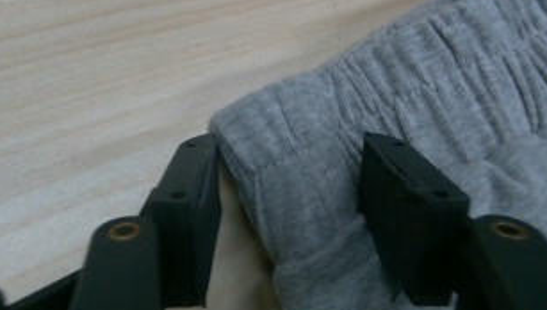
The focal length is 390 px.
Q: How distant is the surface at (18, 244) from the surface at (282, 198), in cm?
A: 6.6
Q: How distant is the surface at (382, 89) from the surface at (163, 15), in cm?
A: 7.7
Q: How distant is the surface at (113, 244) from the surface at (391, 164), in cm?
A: 5.8
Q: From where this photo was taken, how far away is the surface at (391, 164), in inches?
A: 3.4
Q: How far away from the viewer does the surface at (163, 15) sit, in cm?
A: 12.6
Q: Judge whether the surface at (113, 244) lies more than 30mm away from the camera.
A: yes
